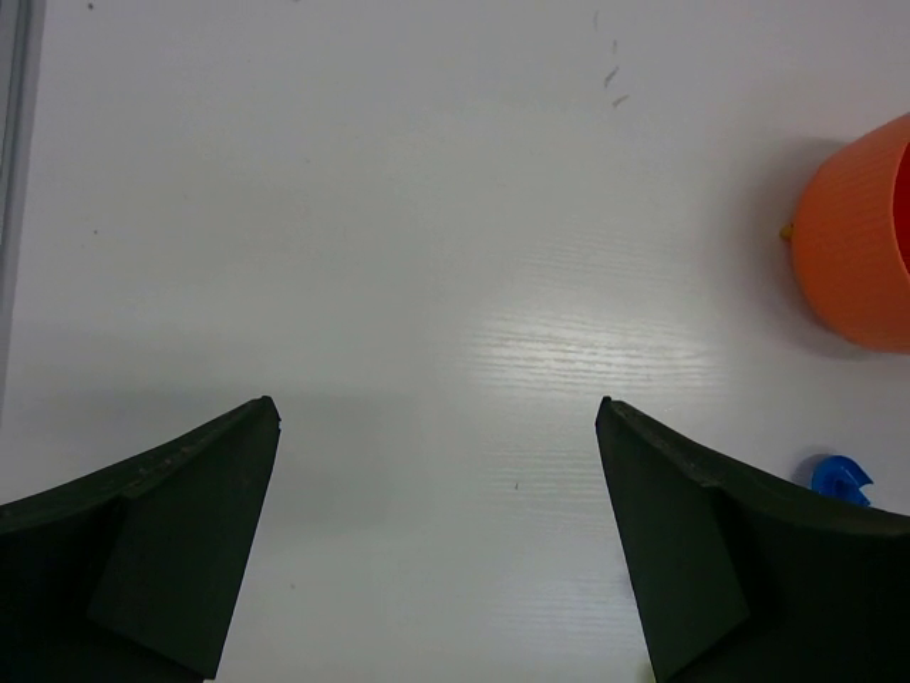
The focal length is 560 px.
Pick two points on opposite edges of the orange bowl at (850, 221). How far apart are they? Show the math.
Physical span ≈ 11.8 cm
Opposite edges: (850, 145), (850, 339)
Span in the image = 339 − 145 = 194 px
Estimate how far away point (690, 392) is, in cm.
36.5
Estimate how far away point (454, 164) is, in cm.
35.3
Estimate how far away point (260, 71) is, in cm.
34.1
